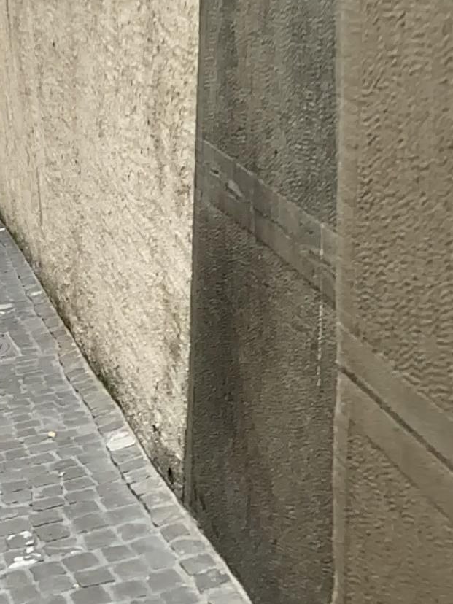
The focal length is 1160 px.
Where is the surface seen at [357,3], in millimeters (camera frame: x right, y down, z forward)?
(155, -354, 1402)

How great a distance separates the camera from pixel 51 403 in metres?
4.66

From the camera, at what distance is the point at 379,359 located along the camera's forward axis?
1507mm

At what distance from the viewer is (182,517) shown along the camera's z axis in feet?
11.3

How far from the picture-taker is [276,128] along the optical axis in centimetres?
219

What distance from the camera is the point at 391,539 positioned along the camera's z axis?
153 cm

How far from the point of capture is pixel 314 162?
6.65ft

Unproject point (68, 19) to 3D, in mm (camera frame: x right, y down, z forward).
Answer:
(-636, -1134, 4648)

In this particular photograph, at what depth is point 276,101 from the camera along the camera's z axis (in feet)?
7.12

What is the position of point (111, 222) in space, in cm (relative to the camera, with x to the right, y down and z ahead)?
(-40, -28, 401)

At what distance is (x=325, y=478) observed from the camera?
225 cm

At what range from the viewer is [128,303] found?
3.88 metres
